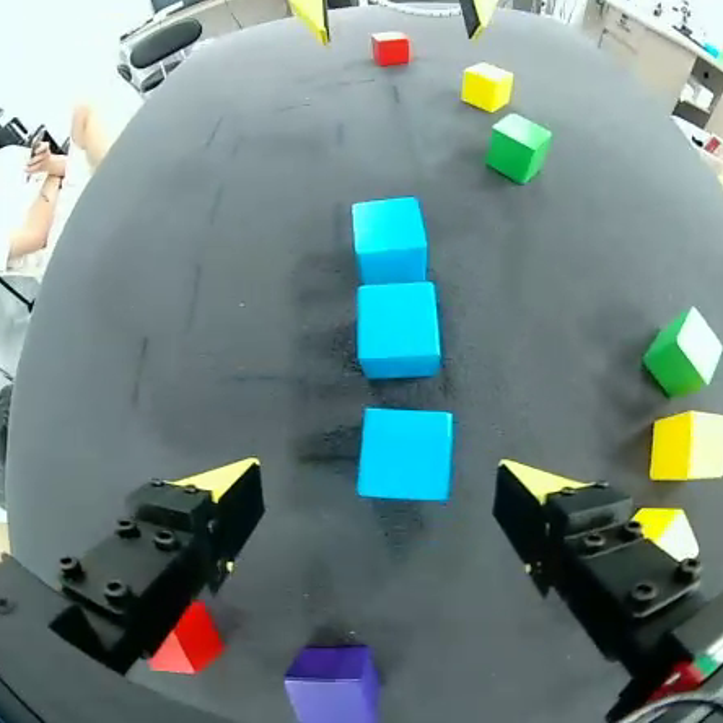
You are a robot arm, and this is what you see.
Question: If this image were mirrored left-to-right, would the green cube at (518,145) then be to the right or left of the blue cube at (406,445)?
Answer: left

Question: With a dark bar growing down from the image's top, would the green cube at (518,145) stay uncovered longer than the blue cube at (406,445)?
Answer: no

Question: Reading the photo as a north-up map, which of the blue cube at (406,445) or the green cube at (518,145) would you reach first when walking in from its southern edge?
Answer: the blue cube

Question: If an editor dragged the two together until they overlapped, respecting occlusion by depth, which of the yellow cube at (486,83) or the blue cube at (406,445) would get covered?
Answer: the yellow cube

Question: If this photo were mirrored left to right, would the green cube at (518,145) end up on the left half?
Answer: yes

